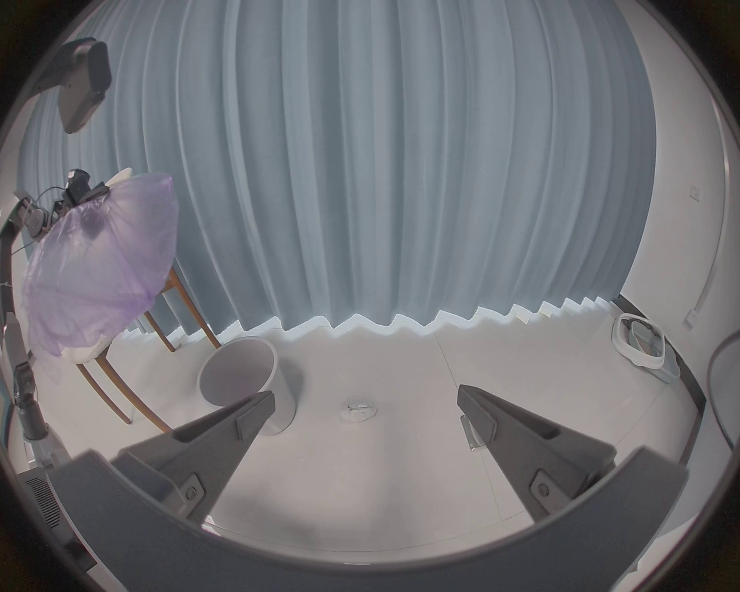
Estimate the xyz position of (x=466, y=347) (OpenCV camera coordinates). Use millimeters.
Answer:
(385, 193, 730)

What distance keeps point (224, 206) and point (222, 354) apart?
495mm

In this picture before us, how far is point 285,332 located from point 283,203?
0.550 meters

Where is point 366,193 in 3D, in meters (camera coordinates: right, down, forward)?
(-0.005, -0.321, 0.573)

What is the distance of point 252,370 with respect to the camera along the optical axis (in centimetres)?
55.8

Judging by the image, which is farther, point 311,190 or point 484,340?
point 484,340

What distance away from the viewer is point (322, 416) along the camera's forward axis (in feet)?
1.812

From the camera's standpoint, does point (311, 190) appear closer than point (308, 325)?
Yes

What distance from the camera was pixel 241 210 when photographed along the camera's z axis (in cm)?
61.5

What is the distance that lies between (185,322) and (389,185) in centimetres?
106.3

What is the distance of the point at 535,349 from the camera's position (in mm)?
653

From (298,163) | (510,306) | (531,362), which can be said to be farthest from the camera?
(510,306)

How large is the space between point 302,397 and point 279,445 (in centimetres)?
17.3

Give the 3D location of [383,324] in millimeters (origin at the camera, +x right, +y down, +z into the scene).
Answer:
(63, 109, 828)

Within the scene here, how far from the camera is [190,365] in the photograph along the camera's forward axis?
0.680 m

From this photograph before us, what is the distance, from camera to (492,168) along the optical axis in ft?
1.631

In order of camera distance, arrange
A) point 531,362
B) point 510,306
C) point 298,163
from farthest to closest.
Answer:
1. point 510,306
2. point 531,362
3. point 298,163

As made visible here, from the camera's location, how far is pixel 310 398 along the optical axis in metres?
0.604

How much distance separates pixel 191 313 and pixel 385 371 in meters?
0.765

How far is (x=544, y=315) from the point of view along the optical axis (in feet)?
2.641

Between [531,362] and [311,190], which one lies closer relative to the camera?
[311,190]

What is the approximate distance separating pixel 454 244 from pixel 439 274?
0.396ft

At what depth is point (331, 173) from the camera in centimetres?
52.5
